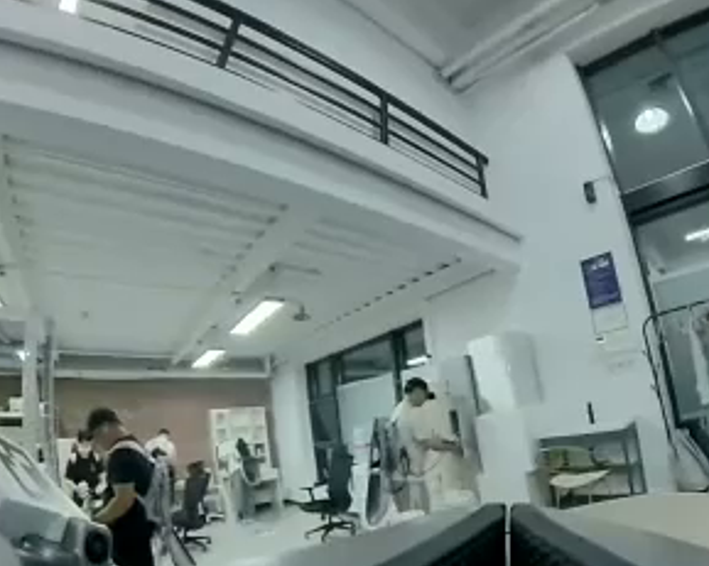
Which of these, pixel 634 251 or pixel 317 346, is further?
pixel 317 346

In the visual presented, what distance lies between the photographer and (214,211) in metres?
2.747

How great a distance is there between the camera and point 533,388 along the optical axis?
2.677 meters

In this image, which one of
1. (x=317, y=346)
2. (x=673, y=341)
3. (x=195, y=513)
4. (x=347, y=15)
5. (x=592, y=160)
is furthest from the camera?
(x=317, y=346)

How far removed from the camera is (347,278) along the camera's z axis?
3.979 m

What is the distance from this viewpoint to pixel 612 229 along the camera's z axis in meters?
2.409

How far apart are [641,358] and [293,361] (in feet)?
17.526

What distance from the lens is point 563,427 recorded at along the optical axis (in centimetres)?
244.8

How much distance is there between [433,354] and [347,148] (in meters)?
2.379

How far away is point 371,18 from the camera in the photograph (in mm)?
3449

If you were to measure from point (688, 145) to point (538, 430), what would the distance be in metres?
2.761

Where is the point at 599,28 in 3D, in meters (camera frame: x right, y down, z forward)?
(2.088, -2.619, 2.747)

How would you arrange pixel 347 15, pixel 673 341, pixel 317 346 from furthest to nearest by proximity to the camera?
pixel 317 346, pixel 347 15, pixel 673 341

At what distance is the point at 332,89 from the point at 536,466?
10.406ft

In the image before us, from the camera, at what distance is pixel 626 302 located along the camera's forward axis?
2207 mm

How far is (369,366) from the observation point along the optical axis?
521.0cm

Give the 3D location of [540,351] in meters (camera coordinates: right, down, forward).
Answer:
(1.502, 0.562, 2.756)

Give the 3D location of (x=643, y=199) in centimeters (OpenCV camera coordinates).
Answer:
(225.8, -77.4, 237.7)

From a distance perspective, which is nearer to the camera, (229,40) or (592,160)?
(229,40)

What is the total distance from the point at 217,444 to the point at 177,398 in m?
0.935

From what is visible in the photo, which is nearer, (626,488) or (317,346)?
(626,488)

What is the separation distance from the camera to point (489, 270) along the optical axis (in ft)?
11.070

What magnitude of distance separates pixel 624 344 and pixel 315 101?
111.30 inches
